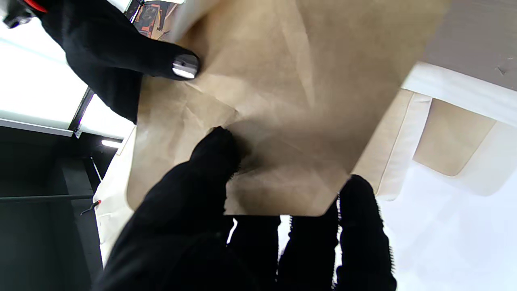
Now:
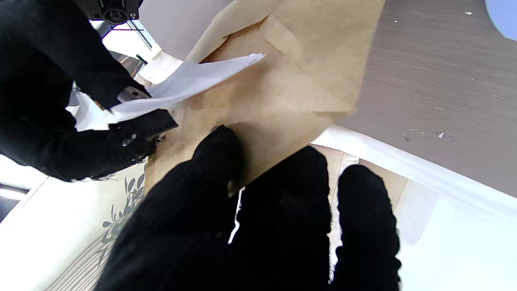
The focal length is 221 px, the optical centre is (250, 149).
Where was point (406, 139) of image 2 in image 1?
[502, 71]
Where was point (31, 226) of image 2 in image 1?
[130, 170]
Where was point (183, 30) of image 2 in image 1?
out of view
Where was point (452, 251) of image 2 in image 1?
out of view
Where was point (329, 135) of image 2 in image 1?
hidden
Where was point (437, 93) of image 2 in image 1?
out of view
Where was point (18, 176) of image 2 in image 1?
[114, 129]
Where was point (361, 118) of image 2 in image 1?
[440, 47]
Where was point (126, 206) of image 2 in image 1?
hidden
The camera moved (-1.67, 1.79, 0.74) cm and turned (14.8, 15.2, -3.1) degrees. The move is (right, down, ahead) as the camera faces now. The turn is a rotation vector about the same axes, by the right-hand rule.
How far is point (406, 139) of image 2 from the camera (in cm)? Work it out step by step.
Match in image 1: (502, 71)
Lens distortion: too large to triangulate
Estimated depth ≈ 42.3 cm
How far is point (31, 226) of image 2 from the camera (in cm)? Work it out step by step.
Match in image 1: (130, 170)
Lens distortion: small
Corrected for the turn = (130, 170) rotated by (-14.8, -15.2, 3.1) degrees = (23, 232)
Disparity in x = 23 − 31 = -8 px, too small to triangulate
Estimated depth ≈ 74.6 cm
